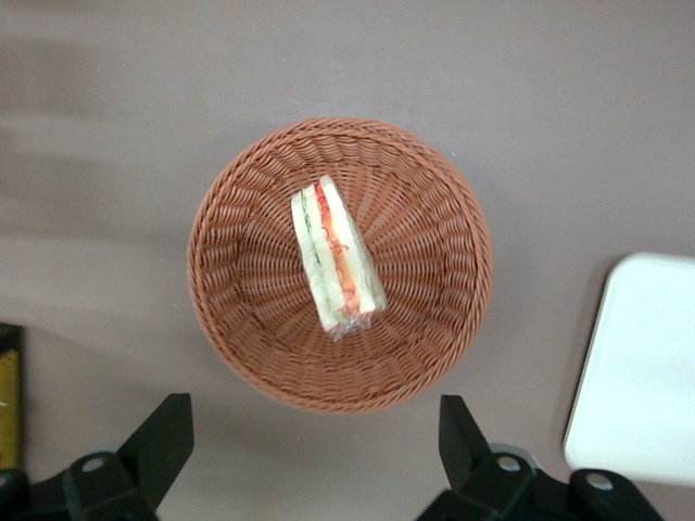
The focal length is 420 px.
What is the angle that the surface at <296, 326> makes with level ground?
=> 4°
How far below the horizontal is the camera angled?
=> 78°
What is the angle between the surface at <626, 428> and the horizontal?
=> 0°
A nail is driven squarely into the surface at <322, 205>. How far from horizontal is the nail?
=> 45°
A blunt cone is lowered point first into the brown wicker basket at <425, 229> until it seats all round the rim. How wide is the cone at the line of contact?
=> 27.2 cm
